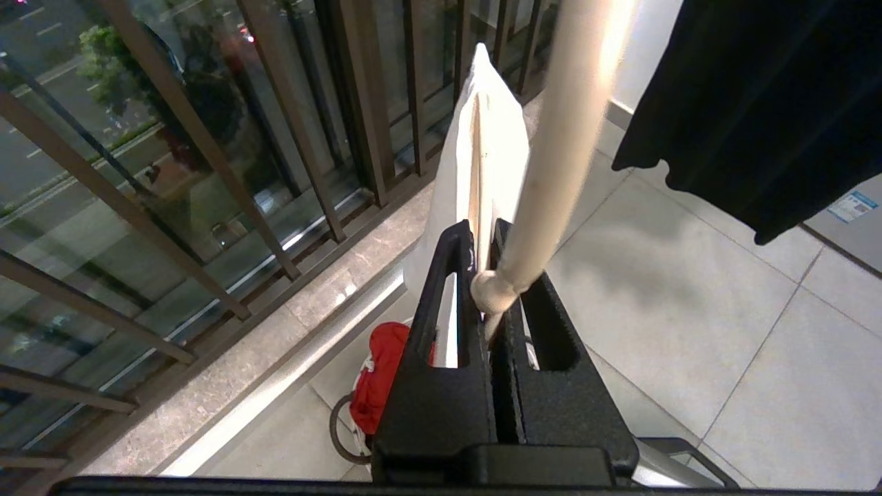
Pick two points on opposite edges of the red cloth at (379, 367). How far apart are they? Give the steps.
Physical span ≈ 20.6 cm
Endpoints: (361, 428), (393, 322)
Apparent span = √((393 − 361)² + (428 − 322)²) = 111 px
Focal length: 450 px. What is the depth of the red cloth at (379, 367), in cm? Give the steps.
Depth = focal length × physical span ÷ apparent span = 450 × 20.6 ÷ 111 = 83.5 cm
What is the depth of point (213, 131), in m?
0.657
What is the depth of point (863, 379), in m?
1.248
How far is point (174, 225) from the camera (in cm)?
71.9
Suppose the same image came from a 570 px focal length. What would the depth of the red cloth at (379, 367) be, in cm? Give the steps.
Depth = focal length × physical span ÷ apparent span = 570 × 20.6 ÷ 111 = 105.8 cm
